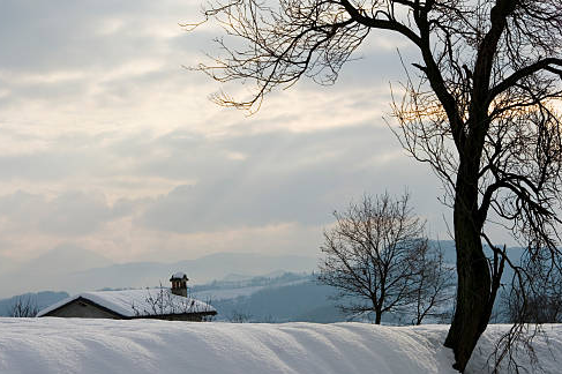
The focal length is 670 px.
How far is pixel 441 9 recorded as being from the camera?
450 inches

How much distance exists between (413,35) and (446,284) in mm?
26646

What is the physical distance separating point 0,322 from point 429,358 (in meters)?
6.13

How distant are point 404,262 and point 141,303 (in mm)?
13244

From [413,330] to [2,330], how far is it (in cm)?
664

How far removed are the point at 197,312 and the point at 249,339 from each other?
2648 cm

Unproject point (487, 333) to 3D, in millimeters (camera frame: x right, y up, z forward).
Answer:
(3660, -2587, 11945)

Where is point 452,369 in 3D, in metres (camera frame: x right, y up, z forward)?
(2.60, -2.77, 10.20)

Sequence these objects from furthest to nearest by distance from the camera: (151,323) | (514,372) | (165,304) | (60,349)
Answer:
(165,304) > (514,372) > (151,323) > (60,349)

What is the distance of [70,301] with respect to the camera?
107 ft

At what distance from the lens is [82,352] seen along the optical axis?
6574mm

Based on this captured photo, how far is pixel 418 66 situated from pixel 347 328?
4.43 meters

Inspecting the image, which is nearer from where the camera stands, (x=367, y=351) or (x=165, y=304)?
(x=367, y=351)

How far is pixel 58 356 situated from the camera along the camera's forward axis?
20.8 ft

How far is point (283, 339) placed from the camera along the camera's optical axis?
27.7 feet

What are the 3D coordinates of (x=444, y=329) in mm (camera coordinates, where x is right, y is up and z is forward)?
(2842, -2473, 11672)

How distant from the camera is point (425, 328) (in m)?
11.9

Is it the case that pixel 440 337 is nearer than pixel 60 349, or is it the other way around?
pixel 60 349

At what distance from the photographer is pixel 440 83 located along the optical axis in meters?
10.8

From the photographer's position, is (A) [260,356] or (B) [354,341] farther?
(B) [354,341]

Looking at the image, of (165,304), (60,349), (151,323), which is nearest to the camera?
(60,349)

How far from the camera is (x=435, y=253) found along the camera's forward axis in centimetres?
3001

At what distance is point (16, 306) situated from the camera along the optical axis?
111 ft
